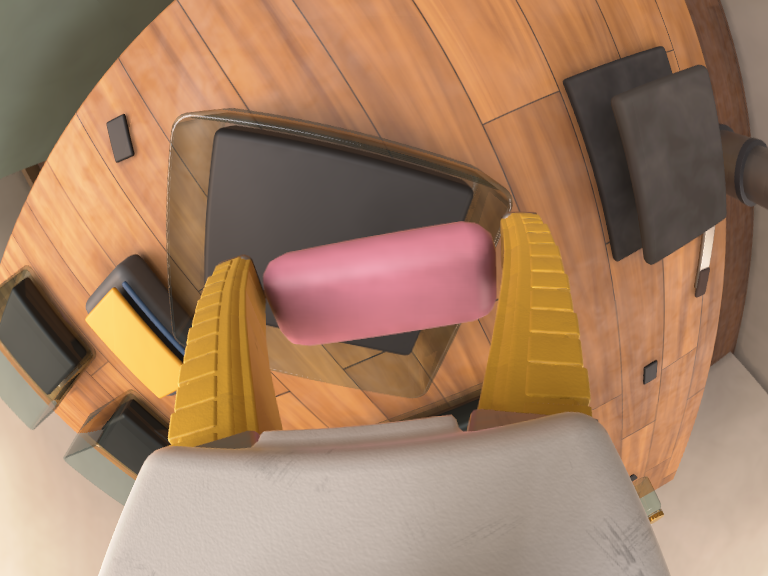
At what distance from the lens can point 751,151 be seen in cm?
34.9

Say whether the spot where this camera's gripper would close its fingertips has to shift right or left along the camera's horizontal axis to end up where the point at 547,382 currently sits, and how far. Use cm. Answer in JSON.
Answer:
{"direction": "right", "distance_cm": 3.7}

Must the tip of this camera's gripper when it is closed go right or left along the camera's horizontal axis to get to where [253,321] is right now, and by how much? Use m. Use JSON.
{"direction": "left", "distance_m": 0.046}

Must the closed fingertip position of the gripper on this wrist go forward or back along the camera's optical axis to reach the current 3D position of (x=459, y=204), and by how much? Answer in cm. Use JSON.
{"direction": "forward", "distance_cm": 11.3}

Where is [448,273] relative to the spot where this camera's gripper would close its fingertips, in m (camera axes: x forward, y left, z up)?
(-0.026, -0.030, -0.009)

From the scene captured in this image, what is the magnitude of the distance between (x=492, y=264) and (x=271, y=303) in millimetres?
101

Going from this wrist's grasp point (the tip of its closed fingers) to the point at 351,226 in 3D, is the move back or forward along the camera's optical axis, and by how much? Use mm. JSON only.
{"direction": "forward", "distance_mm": 122}

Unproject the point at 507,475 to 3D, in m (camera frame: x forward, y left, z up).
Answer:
(0.040, -0.017, -0.025)

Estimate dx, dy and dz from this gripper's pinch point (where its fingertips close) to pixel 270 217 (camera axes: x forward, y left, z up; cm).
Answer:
(11.6, 9.4, 4.6)

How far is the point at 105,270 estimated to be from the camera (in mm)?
356

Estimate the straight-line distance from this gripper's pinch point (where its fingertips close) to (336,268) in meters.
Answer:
0.03

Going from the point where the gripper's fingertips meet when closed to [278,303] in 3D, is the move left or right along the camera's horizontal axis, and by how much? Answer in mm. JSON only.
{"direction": "left", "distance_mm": 44}

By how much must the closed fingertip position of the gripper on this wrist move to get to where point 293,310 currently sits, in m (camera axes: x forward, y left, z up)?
(-0.016, 0.037, -0.025)

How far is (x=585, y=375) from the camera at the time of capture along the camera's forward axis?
6.3 cm

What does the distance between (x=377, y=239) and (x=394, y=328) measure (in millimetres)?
42

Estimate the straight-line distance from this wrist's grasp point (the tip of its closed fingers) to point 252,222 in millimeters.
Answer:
168

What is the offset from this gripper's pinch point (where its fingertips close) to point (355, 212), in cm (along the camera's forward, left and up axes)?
(11.6, 2.0, 4.8)

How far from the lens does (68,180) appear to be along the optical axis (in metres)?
0.29

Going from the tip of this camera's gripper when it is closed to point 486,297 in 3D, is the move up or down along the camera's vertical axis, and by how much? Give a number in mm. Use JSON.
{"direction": "down", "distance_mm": 19}

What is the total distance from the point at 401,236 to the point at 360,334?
1.95 inches
